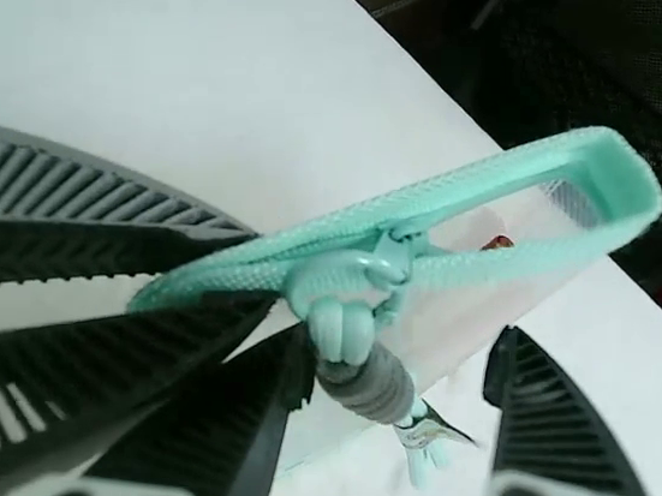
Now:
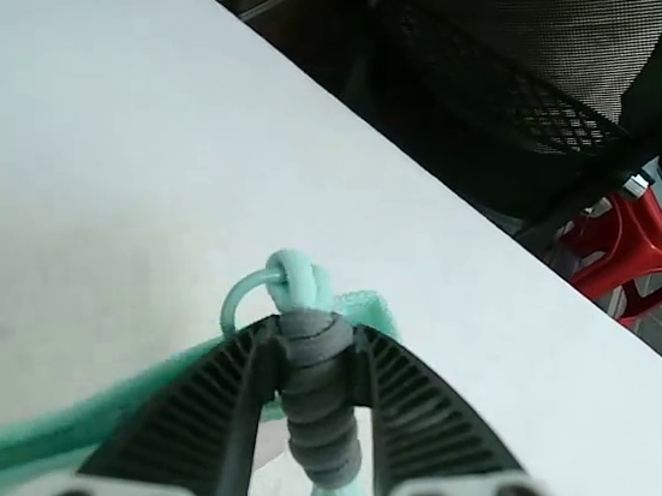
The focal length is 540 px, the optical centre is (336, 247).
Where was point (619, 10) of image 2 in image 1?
out of view
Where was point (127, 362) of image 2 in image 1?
hidden
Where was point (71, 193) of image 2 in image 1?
[238, 166]
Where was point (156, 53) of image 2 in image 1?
[341, 39]
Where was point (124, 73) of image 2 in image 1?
[307, 54]
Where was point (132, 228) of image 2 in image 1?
[290, 214]
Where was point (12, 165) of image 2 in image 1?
[188, 125]
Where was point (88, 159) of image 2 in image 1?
[259, 134]
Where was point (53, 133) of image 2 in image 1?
[231, 102]
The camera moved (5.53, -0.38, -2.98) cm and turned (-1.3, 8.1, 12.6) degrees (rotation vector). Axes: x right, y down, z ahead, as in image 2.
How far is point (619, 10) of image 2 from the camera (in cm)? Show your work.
In image 1: out of view, so can't triangulate
Depth ~ 58.3 cm
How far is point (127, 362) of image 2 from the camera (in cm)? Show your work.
In image 1: hidden, so can't triangulate
Depth ~ 32.6 cm
